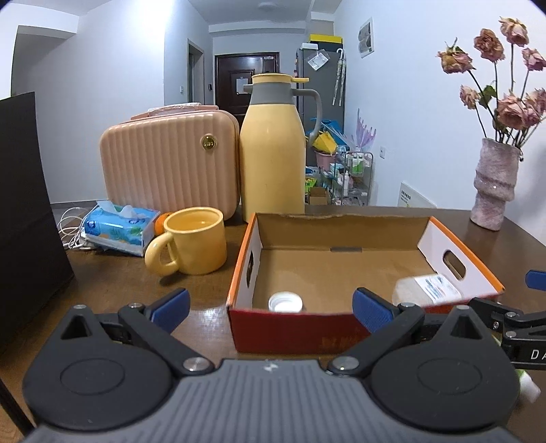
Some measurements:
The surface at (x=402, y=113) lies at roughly 1397 mm from the camera.
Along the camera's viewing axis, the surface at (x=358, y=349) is 66 mm out.
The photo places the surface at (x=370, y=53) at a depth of 1708 mm.
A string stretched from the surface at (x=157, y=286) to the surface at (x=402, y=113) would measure 1684 mm.
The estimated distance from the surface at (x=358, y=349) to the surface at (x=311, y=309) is 257 mm.
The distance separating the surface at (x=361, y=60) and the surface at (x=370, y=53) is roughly 261 mm.
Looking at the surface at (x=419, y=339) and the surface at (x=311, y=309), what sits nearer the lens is the surface at (x=419, y=339).
